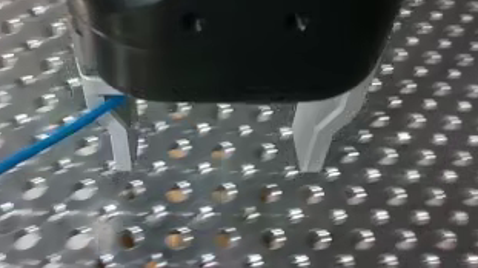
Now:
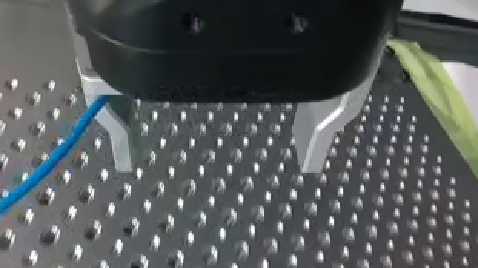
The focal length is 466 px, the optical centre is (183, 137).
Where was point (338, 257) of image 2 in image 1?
out of view
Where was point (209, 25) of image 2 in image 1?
on the gripper
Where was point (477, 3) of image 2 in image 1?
out of view
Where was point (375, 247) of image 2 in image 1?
out of view
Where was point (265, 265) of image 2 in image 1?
out of view
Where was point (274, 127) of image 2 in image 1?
out of view
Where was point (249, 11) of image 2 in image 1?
on the gripper
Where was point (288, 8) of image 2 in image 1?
on the gripper
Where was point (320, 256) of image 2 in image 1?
out of view
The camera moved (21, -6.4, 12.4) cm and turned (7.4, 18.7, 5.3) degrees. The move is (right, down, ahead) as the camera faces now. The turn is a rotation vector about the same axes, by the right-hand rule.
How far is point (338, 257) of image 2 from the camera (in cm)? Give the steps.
Match in image 1: out of view, so can't triangulate
Estimated depth ≈ 27.9 cm
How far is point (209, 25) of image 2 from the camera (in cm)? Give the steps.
Match in image 1: it moves with the camera, so can't triangulate
Estimated depth ≈ 7.8 cm
